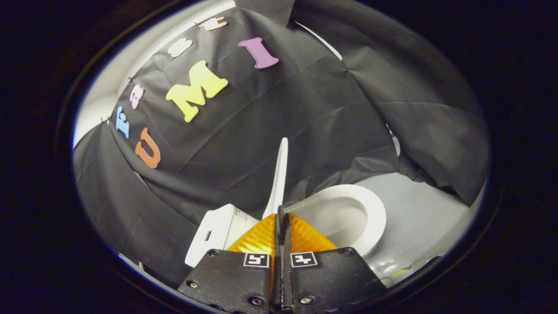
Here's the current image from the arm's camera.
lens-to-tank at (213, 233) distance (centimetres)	40.0
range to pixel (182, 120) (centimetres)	74.1
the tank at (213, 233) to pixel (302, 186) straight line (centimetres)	88.0
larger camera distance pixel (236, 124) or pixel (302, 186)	pixel (302, 186)
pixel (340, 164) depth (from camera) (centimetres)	105.8
